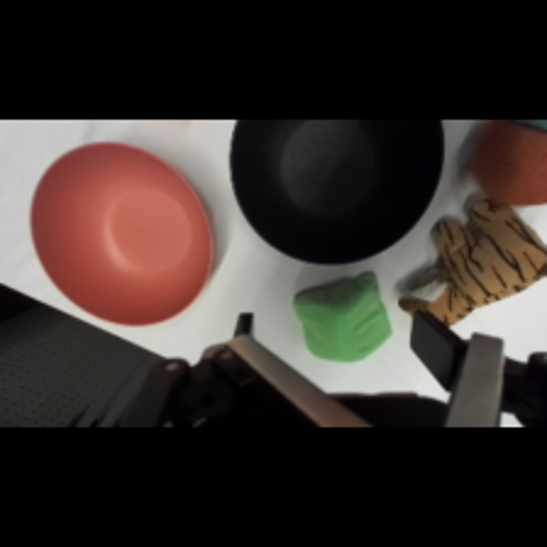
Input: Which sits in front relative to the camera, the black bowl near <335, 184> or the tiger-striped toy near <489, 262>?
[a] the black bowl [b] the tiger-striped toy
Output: b
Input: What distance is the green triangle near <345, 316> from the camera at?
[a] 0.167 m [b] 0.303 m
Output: b
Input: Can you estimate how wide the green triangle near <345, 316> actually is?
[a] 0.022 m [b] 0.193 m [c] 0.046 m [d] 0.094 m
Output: d
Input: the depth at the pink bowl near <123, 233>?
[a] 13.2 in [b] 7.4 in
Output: a
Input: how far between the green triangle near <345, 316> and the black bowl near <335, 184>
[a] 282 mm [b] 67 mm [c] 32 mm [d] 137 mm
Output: d
